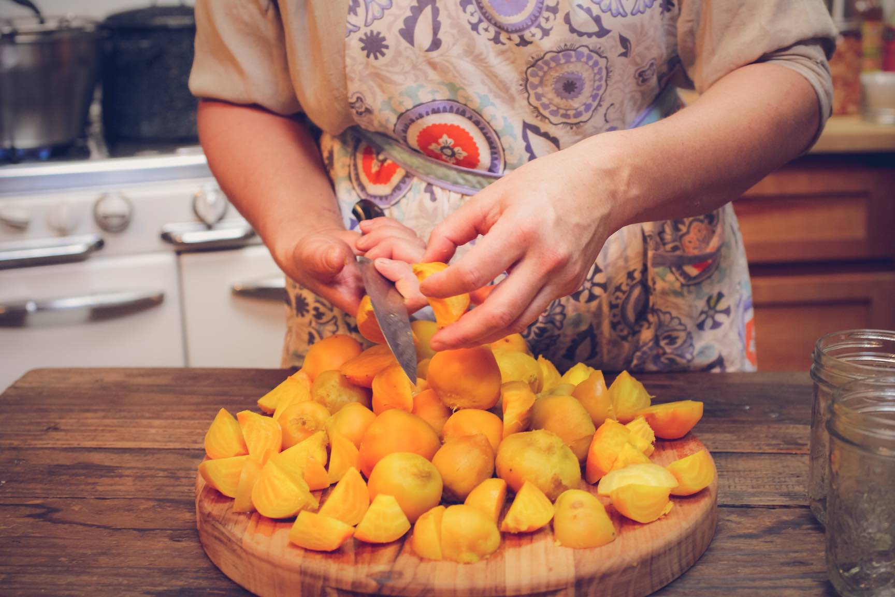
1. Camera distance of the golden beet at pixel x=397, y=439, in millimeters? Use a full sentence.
Seen from the camera, the golden beet at pixel x=397, y=439 lies at a depth of 818 mm.
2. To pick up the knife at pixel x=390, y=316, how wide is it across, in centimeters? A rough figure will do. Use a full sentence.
From the image, the width of the knife at pixel x=390, y=316 is estimated at 2 cm.
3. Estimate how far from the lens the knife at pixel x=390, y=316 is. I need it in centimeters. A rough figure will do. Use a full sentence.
Measured from the camera, the knife at pixel x=390, y=316 is 87 cm away.
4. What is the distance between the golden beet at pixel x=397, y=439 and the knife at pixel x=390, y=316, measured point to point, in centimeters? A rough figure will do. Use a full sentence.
A straight line from the golden beet at pixel x=397, y=439 to the knife at pixel x=390, y=316 would be 9 cm long.
